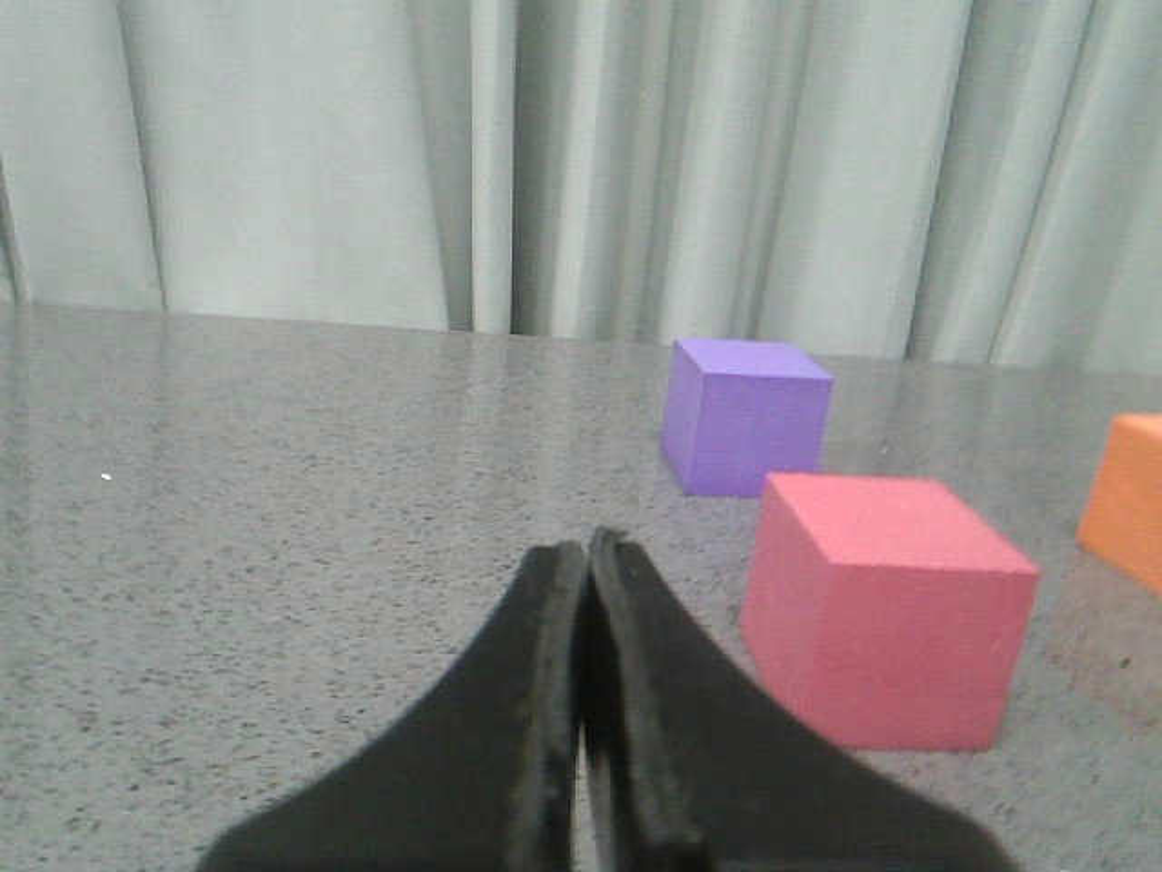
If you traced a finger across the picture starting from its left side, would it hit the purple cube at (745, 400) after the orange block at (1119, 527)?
no
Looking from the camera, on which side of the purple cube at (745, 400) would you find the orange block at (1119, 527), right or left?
right
